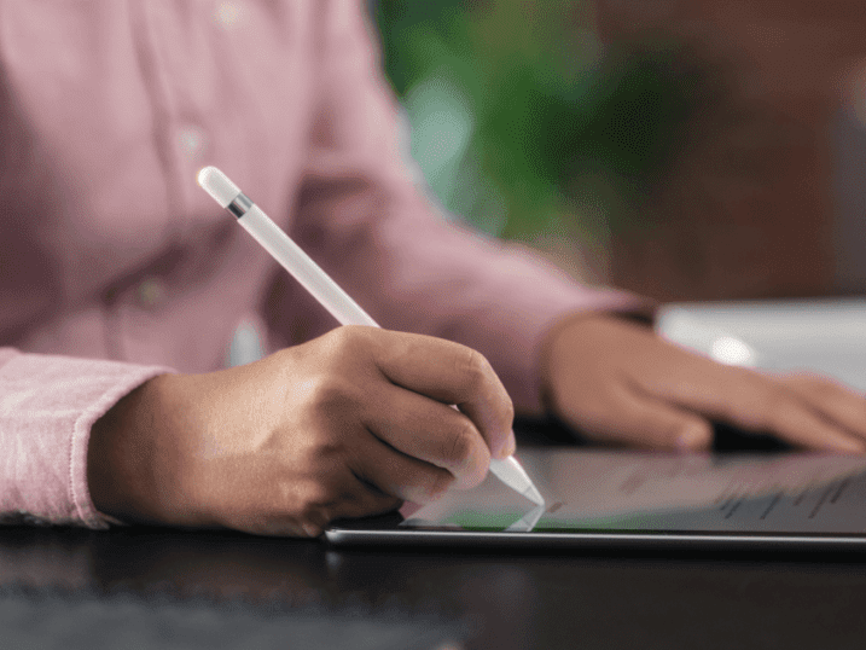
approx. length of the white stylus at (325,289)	16 cm
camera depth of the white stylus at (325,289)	57 cm
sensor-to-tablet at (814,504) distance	60 cm
